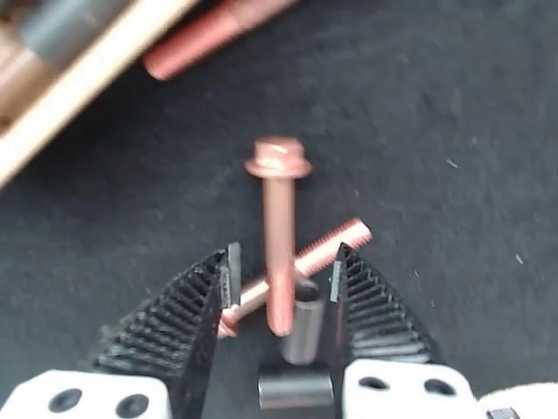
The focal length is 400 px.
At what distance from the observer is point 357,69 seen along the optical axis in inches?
4.88

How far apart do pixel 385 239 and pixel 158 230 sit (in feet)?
0.284

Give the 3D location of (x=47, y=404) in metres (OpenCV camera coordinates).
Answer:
(-0.038, 0.034, 0.068)

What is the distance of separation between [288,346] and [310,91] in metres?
0.103

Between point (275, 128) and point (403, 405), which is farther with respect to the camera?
point (275, 128)

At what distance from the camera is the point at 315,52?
12.3 cm

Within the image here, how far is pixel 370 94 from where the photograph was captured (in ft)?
0.417

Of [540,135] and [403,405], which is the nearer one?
[403,405]

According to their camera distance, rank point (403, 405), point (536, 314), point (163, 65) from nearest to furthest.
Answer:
point (403, 405), point (163, 65), point (536, 314)

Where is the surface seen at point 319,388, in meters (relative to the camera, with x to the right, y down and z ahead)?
(0.022, 0.083, 0.178)

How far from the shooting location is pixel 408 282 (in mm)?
162

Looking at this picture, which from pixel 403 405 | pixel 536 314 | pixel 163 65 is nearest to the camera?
pixel 403 405

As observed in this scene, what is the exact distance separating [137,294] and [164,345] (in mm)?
82

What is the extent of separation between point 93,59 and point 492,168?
5.06 inches

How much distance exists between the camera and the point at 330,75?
0.126m

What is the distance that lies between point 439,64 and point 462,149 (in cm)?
3.1

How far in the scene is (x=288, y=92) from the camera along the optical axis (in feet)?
0.423

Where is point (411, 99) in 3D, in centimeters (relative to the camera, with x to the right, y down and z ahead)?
(4.5, -3.3, 12.8)

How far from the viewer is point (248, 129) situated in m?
0.134

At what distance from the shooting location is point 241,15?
0.352ft

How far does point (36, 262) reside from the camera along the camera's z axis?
15.6 centimetres

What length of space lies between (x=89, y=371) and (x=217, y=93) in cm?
8.8

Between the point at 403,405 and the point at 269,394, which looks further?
the point at 269,394
